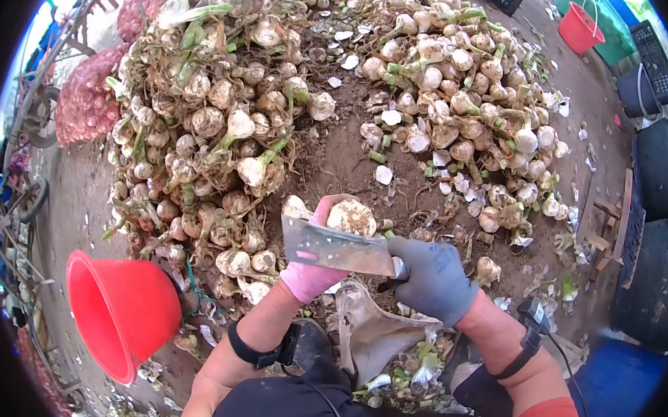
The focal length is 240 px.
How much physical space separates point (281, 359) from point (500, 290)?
1.694 ft

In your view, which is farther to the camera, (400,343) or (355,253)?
(400,343)

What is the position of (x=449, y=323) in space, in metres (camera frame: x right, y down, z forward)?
(0.126, 0.130, 0.220)

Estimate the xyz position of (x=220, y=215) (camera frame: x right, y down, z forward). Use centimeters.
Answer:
(-19.1, 1.3, 36.8)

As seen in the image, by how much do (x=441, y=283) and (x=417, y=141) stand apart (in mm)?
318

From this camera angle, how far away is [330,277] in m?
0.25

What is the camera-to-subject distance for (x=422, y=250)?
24.1 centimetres

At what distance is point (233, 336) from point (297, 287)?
0.11 meters

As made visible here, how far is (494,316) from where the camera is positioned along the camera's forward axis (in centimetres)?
20.9

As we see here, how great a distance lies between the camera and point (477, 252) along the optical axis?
0.46 metres

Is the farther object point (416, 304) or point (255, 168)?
point (255, 168)

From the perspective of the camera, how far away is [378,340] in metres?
0.45

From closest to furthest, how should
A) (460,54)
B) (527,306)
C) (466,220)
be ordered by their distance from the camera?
(527,306), (460,54), (466,220)

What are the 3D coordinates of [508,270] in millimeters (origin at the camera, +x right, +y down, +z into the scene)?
(432, 159, 461)

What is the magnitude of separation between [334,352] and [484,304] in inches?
13.80

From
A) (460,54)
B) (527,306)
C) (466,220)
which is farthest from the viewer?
(466,220)

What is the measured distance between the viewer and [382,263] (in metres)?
0.25

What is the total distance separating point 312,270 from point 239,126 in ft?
0.86

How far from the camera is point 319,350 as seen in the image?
0.43 metres

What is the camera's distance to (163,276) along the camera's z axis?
0.47 meters

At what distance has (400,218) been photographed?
47.7 cm

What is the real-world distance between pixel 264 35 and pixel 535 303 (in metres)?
0.63
